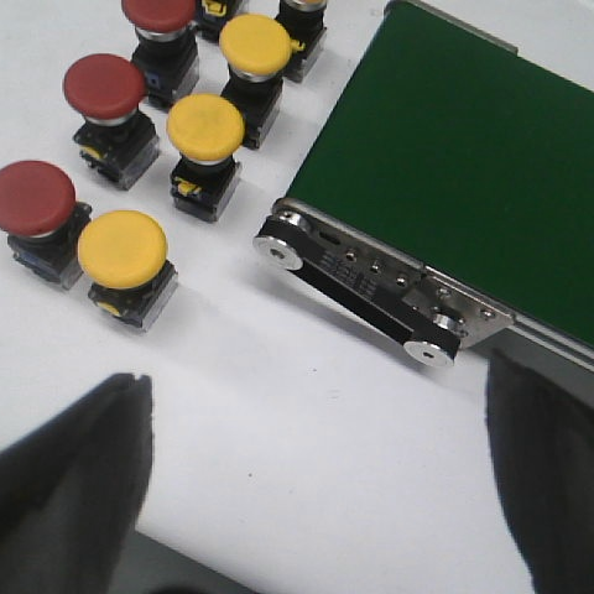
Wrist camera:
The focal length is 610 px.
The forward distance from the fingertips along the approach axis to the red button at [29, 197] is 17.8 cm.
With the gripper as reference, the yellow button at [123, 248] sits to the left.
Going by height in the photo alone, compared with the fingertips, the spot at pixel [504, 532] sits lower.
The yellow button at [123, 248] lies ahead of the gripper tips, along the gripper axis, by 16.6 cm.
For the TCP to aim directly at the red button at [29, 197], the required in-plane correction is 12.8 cm to the left and 0.6 cm up.
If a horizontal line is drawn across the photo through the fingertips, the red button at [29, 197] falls above it.
